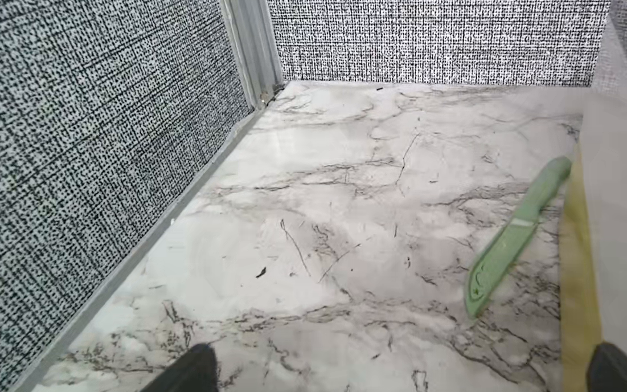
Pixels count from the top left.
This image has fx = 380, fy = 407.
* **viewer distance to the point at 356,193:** 31cm.
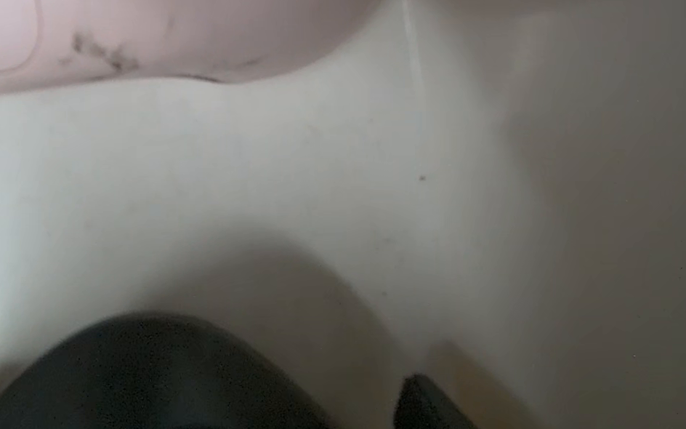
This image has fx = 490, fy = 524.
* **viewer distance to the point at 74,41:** 5cm.
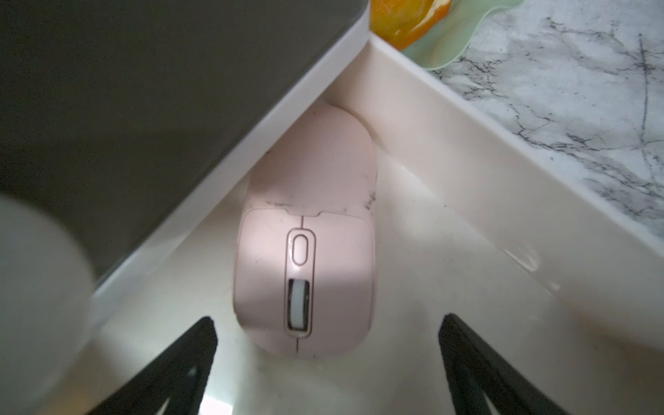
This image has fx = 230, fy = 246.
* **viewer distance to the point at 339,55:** 7cm.
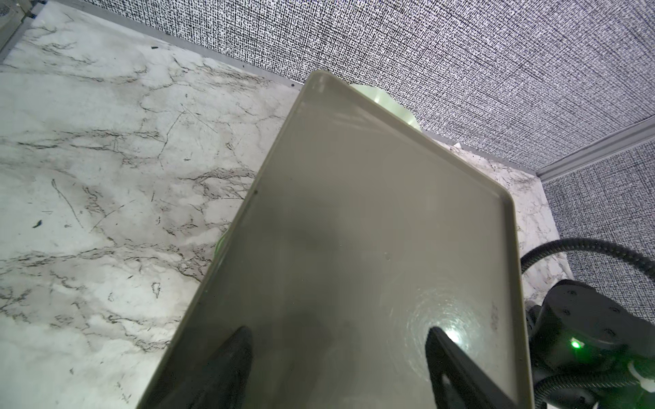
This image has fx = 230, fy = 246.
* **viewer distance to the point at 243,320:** 9cm.
